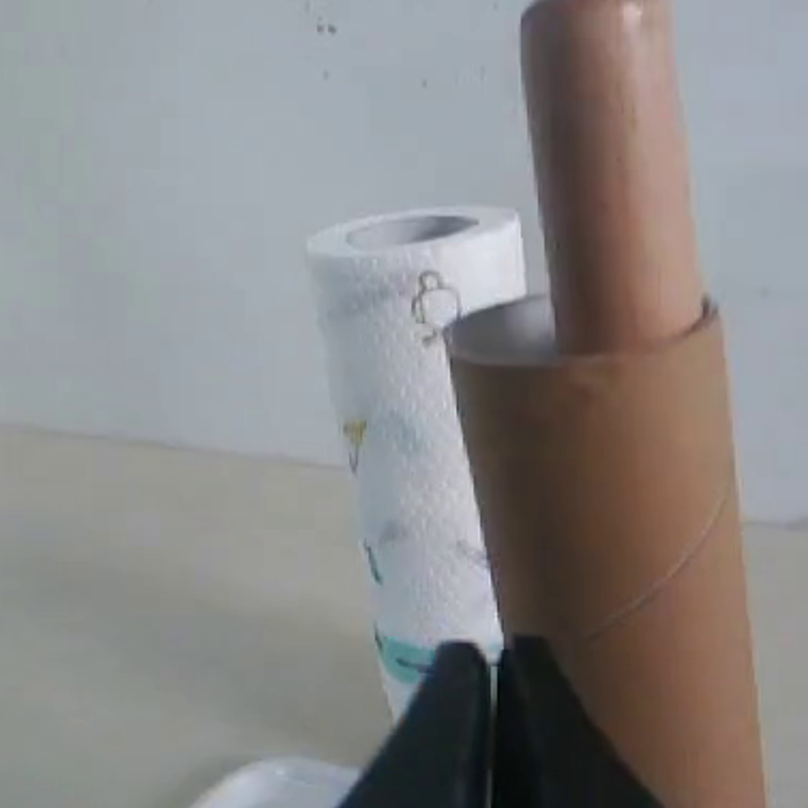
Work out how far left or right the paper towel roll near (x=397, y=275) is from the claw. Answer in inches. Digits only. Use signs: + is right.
-1.3
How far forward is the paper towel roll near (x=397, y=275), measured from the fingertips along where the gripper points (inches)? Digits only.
11.1
